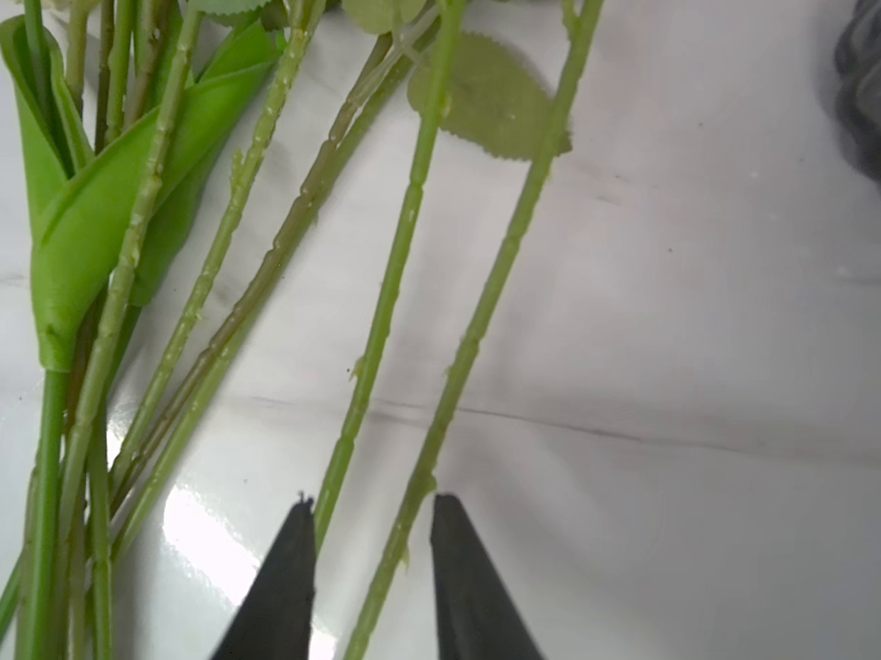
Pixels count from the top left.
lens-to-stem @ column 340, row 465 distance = 14.6 centimetres.
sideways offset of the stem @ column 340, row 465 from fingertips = 1.0 centimetres to the left.
